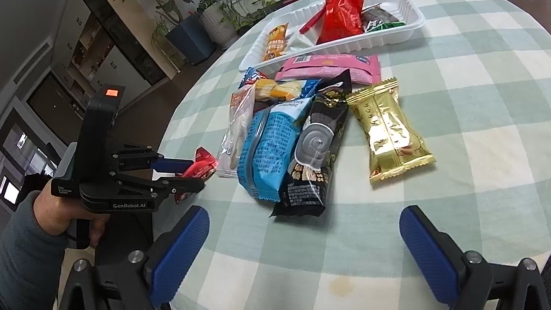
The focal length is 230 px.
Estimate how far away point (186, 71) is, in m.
2.576
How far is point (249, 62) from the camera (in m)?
0.361
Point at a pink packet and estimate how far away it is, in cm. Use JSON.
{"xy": [364, 68], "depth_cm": 23.7}
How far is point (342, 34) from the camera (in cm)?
29.3
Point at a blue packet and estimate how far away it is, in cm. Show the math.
Position in the image: (275, 128)
Edges: (253, 196), (284, 102)
Apparent span = sqrt((284 - 253)**2 + (196 - 102)**2) = 99 px
Real span ~ 8.7 cm
Depth = focal length * real span / apparent span = 230 * 8.7 / 99 = 20.2 cm
